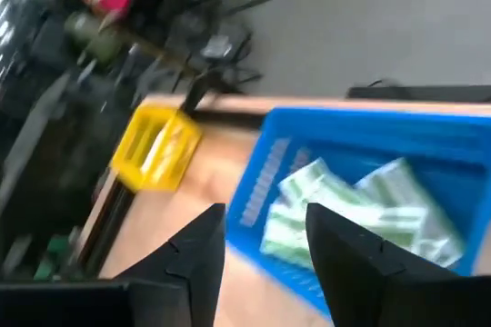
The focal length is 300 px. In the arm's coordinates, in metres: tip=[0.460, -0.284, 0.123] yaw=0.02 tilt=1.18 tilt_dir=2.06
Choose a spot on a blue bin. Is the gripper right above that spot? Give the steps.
Blue bin: at (459, 150)
Spot straight below the gripper: (407, 272)
Gap right in the picture ≈ 0.054 m
Gap up in the picture ≈ 0.047 m
Picture right, in the arm's axes = (cos(yaw), sin(yaw)) = (cos(0.02), sin(0.02)) = (1.000, 0.020)
Picture up, in the arm's axes = (-sin(yaw), cos(yaw)) = (-0.020, 1.000)
Move = gap right × picture right + gap up × picture up = 0.054 × (1.000, 0.020) + 0.047 × (-0.020, 1.000) = (0.053, 0.048) m
Target = tip + move = (0.460, -0.284) + (0.053, 0.048) = (0.513, -0.236) m
Length of the move = √(0.053² + 0.048²) = 0.072 m
Lined up (within 0.02 m)? 0.072 ≥ 0.02, so no
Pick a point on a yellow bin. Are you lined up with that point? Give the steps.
Yellow bin: at (165, 151)
Spot straight below the gripper: (407, 272)
Gap right in the picture ≈ -0.225 m
Gap up in the picture ≈ 0.186 m
Picture right, in the arm's axes = (cos(yaw), sin(yaw)) = (cos(0.02), sin(0.02)) = (1.000, 0.020)
Picture up, in the arm's axes = (-sin(yaw), cos(yaw)) = (-0.020, 1.000)
Move = gap right × picture right + gap up × picture up = -0.225 × (1.000, 0.020) + 0.186 × (-0.020, 1.000) = (-0.229, 0.181) m
Target = tip + move = (0.460, -0.284) + (-0.229, 0.181) = (0.231, -0.103) m
Length of the move = √((-0.229)² + 0.181²) = 0.292 m
Lined up (within 0.02 m)? 0.292 ≥ 0.02, so no
